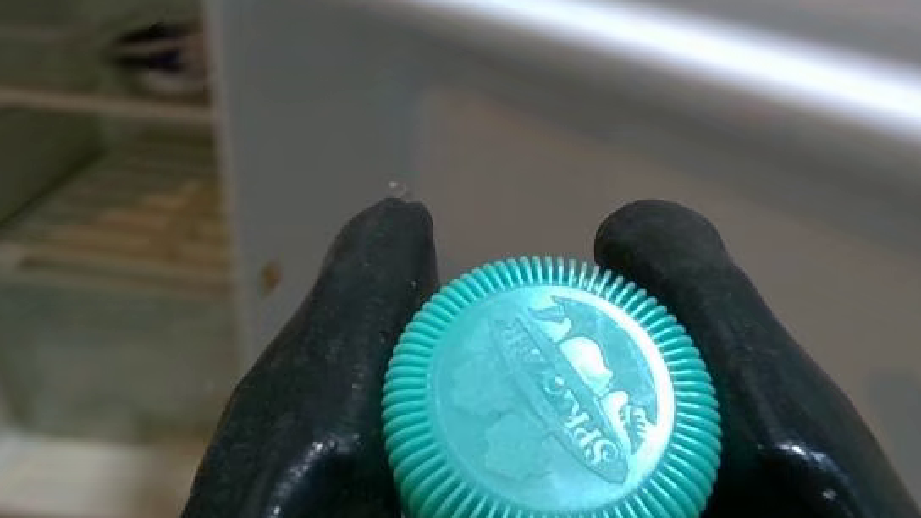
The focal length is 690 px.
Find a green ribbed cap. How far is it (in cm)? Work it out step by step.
Position in the image: (551, 427)
Opposite edges: (383, 430), (720, 430)
Apparent span = 720 - 383 = 337 px
Physical span ≈ 3.1 cm
Distance from the camera = focal length × physical span / apparent span = 690 × 3.1 / 337 = 6.3 cm
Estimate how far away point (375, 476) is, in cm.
6.1
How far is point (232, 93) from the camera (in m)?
0.26
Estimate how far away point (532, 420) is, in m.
0.06
